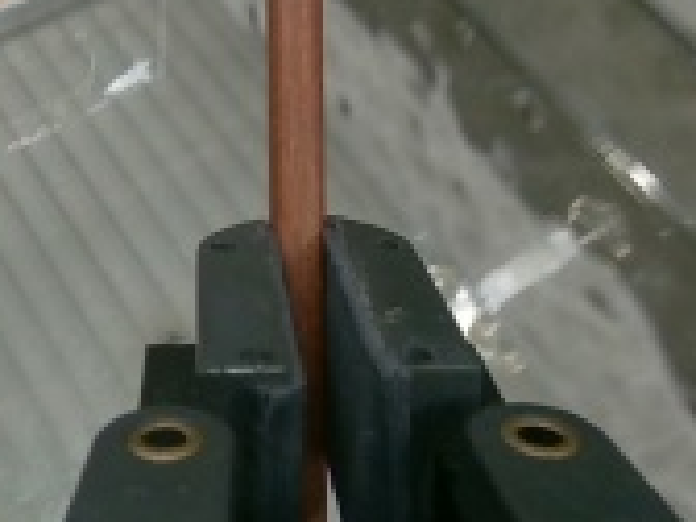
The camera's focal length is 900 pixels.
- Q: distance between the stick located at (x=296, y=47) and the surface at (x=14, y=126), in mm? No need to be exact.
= 181
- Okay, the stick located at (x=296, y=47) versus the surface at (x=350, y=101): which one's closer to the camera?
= stick located at (x=296, y=47)
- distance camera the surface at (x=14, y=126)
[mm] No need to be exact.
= 247
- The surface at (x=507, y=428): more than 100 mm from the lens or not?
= nope
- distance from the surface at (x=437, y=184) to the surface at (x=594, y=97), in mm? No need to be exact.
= 42
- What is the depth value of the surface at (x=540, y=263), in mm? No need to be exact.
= 211
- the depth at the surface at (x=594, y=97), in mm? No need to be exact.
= 223
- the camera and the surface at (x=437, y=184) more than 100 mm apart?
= yep
